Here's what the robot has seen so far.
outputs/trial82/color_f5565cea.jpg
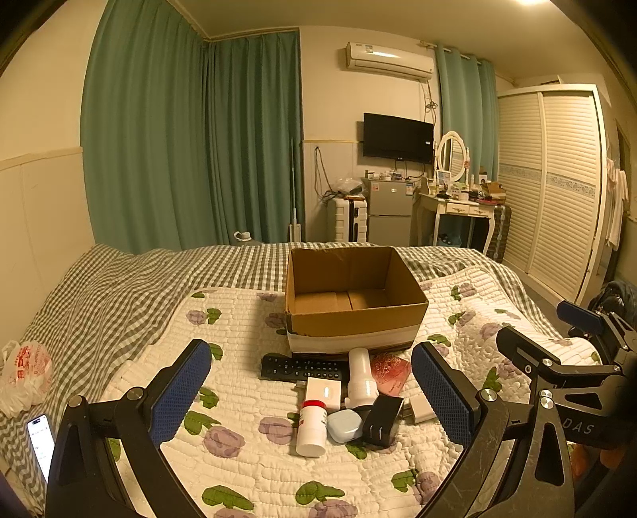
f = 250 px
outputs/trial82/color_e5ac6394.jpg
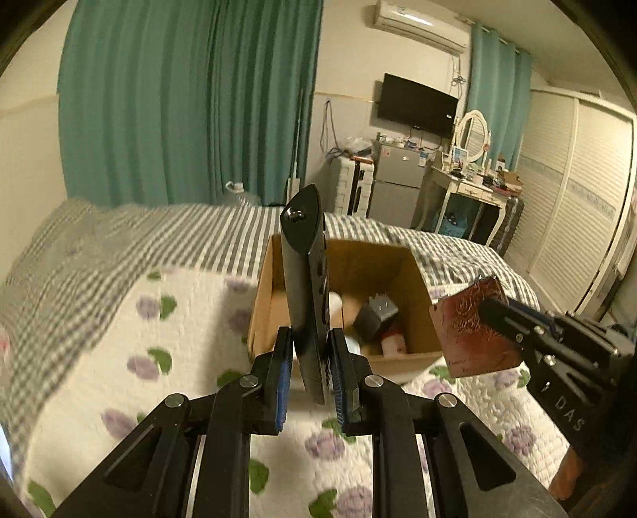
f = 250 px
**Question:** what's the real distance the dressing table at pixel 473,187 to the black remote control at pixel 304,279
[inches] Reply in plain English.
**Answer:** ~85.4 in

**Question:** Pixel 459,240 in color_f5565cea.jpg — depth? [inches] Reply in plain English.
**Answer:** That's 83.4 in.

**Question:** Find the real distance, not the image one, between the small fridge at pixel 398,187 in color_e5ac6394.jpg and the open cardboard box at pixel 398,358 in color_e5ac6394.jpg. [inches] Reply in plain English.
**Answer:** roughly 71.6 in

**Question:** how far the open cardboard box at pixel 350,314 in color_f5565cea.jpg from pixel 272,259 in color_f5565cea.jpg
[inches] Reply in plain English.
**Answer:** 14.4 in or so.

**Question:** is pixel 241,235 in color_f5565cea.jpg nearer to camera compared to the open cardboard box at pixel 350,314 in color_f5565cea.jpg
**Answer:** no

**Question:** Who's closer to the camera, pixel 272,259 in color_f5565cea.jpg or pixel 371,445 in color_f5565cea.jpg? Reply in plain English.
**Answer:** Pixel 371,445 in color_f5565cea.jpg is closest.

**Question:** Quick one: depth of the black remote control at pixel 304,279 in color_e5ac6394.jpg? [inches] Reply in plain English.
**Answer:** Roughly 3.2 in from the viewpoint.

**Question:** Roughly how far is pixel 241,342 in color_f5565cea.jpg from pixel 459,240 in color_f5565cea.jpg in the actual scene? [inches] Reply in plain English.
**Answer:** 94.9 in or so.

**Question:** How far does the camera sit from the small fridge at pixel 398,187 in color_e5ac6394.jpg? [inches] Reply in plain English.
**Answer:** I'd estimate 69.4 in.

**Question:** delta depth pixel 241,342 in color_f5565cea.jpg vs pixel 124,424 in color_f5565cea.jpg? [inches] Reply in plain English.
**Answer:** 14.2 in behind.

